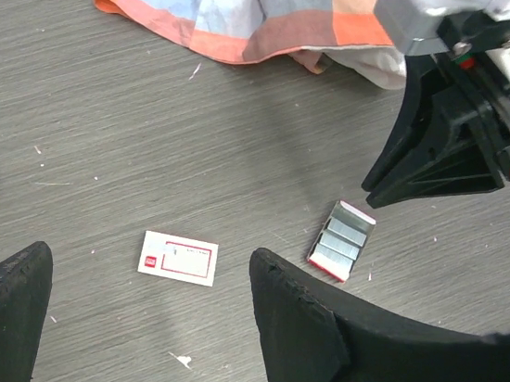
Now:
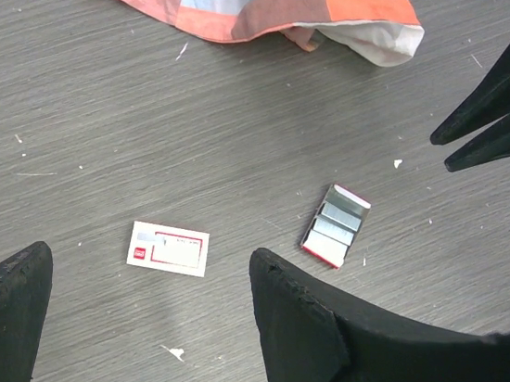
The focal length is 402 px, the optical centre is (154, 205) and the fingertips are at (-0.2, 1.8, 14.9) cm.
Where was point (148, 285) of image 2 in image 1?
[158, 293]
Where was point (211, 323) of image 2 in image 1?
[219, 332]
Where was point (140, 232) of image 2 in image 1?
[152, 241]
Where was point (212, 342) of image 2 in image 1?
[219, 351]
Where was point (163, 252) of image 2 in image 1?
[173, 261]
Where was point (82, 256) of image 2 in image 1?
[95, 263]
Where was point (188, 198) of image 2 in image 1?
[198, 211]
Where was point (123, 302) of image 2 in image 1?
[133, 309]
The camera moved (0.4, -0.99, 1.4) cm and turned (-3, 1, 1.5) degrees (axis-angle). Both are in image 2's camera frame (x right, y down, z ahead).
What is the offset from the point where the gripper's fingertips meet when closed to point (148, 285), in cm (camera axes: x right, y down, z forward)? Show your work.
Match in image 1: (158, 293)
Lens distortion: small
Corrected for the turn = (158, 293) rotated by (3, -1, -1.5) degrees = (153, 271)
Parallax in y = 271 − 285 = -14 px
Pixels from centre = 271 − 205 = 66 px
Depth = (focal length × move down − pixels from centre × move ahead) / parallax = (402 × (-0.99) − 66 × 1.4) / (-14) = (-397.98 − 92.4) / (-14) = -490.38 / (-14) = 35.0 cm
Right of the camera = (x − centre x) × depth / focal length = (148 − 154) × 35.0 / 402 = -0.5 cm
Down from the camera = (y − centre y) × depth / focal length = (285 − 205) × 35.0 / 402 = 7.0 cm
Offset = (right, down, depth) − fingertips = (-0.5, 7.0, 35.0) − (-0.2, 1.8, 14.9) = (-0.3, 5.2, 20.1) cm
Between the fingers? no
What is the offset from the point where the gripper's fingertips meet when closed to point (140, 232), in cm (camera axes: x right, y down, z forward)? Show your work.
Match in image 1: (152, 241)
Lens distortion: small
Corrected for the turn = (152, 241) rotated by (3, -1, -1.5) degrees = (146, 220)
Parallax in y = 220 − 232 = -12 px
Pixels from centre = 220 − 205 = 15 px
Depth = (focal length × move down − pixels from centre × move ahead) / parallax = (402 × (-0.99) − 15 × 1.4) / (-12) = (-397.98 − 21) / (-12) = -418.98 / (-12) = 34.9 cm
Right of the camera = (x − centre x) × depth / focal length = (140 − 154) × 34.9 / 402 = -1.2 cm
Down from the camera = (y − centre y) × depth / focal length = (232 − 205) × 34.9 / 402 = 2.3 cm
Offset = (right, down, depth) − fingertips = (-1.2, 2.3, 34.9) − (-0.2, 1.8, 14.9) = (-1.0, 0.5, 20.0) cm
Between the fingers? no
